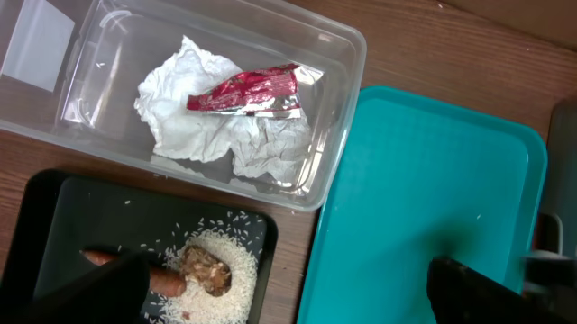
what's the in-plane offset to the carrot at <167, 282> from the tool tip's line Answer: Left: 14.2 cm, down: 20.2 cm.
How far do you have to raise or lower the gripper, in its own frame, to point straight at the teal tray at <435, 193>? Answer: Down: 14.4 cm.
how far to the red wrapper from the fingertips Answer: 25.7 cm.
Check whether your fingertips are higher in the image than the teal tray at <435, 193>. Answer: No.
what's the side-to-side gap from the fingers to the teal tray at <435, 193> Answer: Right: 20.3 cm.
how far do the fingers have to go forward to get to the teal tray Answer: 27.5 cm.
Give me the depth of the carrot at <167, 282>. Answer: 33.9 cm.
